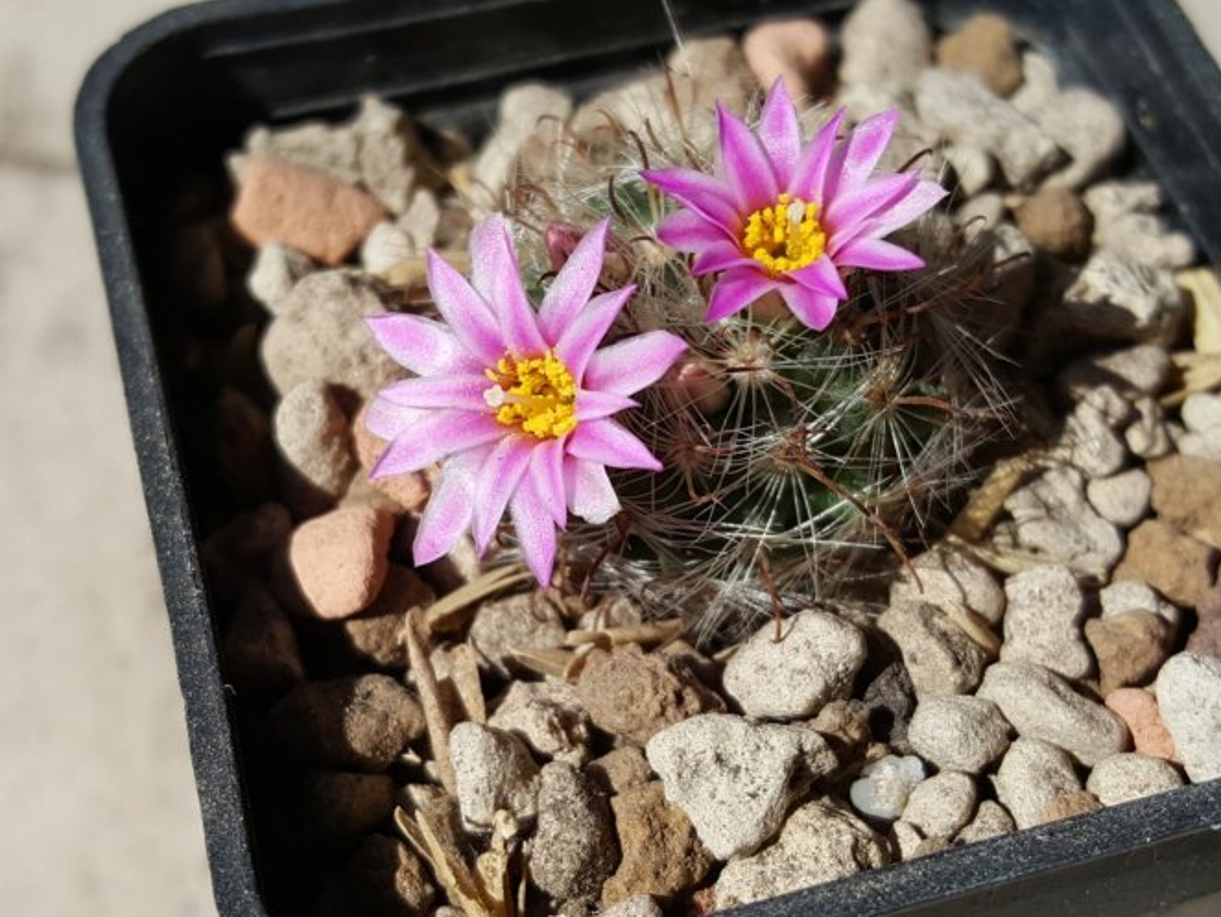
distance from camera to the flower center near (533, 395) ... 6.2 inches
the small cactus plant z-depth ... 6.5 inches
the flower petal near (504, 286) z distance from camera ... 6.2 inches
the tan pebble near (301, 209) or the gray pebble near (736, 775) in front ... The gray pebble
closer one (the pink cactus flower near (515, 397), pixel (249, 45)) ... The pink cactus flower near (515, 397)
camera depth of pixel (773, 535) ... 6.7 inches
